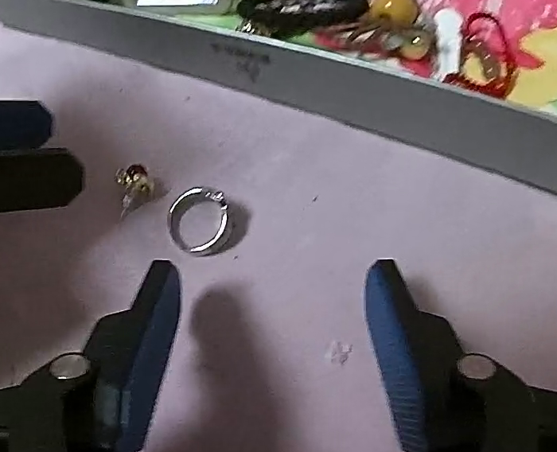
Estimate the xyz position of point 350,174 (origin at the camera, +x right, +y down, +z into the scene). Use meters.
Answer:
(0.024, -0.017, 0.160)

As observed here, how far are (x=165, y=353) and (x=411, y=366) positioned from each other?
52 millimetres

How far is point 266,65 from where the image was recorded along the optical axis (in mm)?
160

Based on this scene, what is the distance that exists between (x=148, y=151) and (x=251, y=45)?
0.174 feet

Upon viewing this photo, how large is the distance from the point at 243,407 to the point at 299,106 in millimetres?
106

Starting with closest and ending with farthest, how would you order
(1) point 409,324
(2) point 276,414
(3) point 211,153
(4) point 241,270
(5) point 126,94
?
(1) point 409,324
(2) point 276,414
(4) point 241,270
(3) point 211,153
(5) point 126,94

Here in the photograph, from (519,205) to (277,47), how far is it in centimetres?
9.6

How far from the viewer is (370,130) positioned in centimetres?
16.6

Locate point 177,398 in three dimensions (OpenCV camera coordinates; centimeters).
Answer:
(-2.6, 4.7, 12.3)

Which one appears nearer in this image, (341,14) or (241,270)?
(241,270)

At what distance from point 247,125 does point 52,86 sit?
9.6 cm

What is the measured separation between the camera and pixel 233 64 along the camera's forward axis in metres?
0.169

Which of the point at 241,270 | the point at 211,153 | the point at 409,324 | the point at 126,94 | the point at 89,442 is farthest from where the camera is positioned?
the point at 126,94

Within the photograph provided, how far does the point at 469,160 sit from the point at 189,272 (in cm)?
9.8

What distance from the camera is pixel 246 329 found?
133 mm

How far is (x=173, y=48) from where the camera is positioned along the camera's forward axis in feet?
0.579

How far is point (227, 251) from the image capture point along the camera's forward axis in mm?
147

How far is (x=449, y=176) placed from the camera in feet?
0.515

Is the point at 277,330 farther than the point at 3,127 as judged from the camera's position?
No

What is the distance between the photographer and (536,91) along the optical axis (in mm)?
172

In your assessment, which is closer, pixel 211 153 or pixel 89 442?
pixel 89 442

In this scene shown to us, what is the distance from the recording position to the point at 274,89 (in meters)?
0.171

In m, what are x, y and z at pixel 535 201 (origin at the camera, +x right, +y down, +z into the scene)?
(0.086, -0.005, 0.149)
